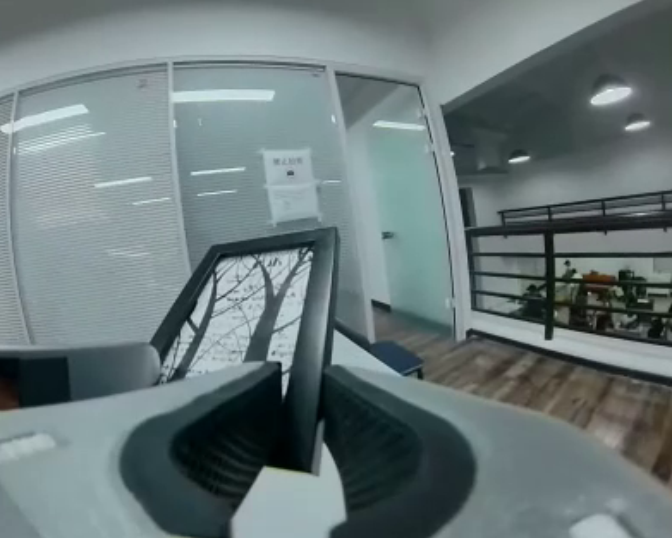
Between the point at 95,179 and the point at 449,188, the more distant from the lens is the point at 449,188.
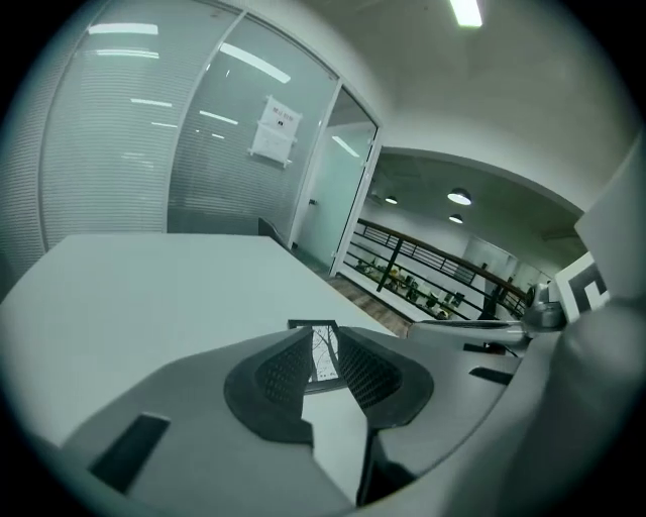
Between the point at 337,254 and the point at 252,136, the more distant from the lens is the point at 337,254.
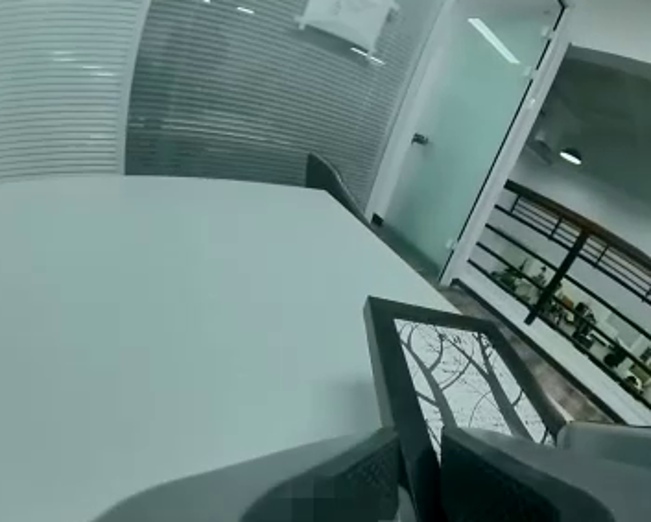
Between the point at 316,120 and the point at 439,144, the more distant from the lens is the point at 439,144.
